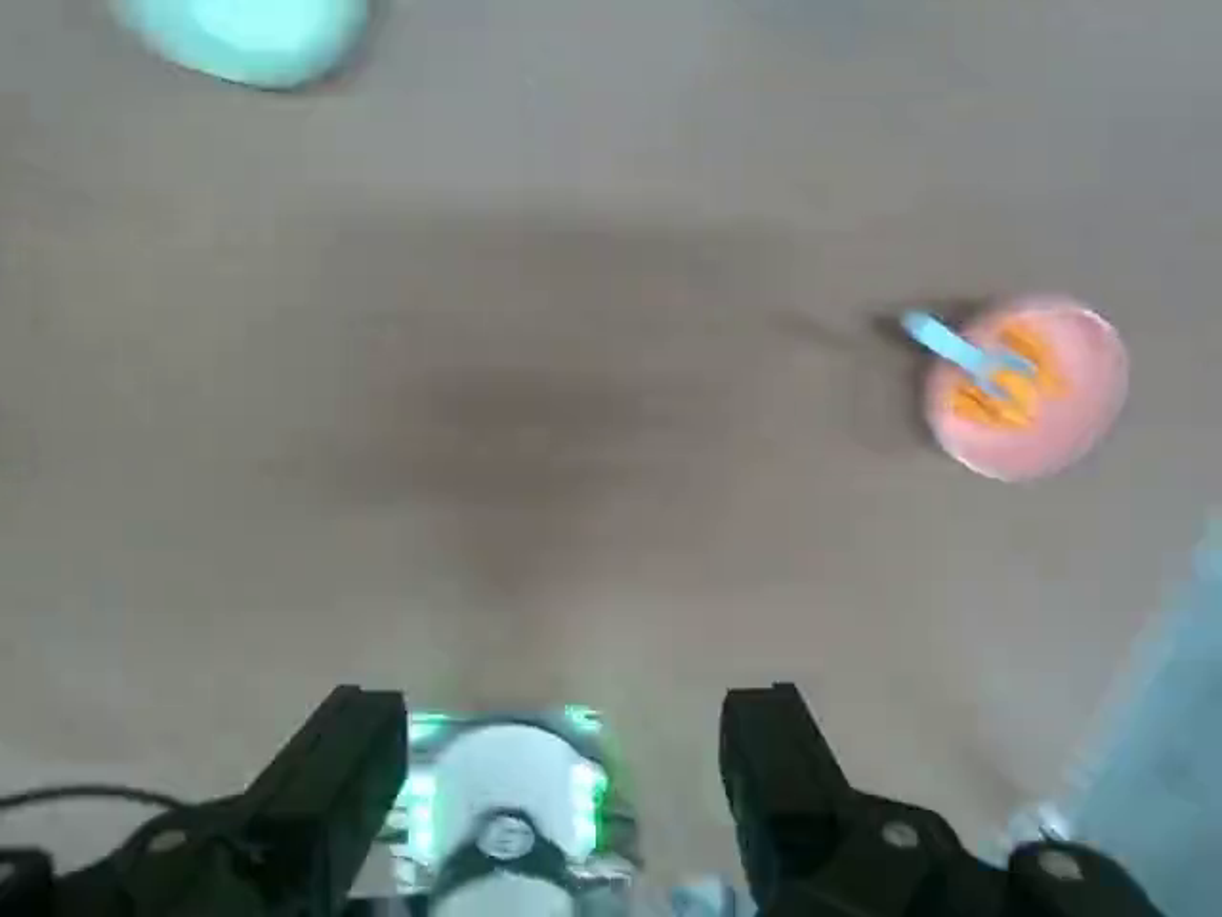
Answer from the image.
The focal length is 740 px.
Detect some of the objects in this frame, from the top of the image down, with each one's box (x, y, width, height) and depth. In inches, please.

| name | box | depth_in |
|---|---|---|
| pink bowl | [924, 294, 204, 187] | 21.2 |
| light blue fork | [901, 311, 134, 88] | 19.8 |
| orange food piece | [949, 319, 120, 111] | 22.3 |

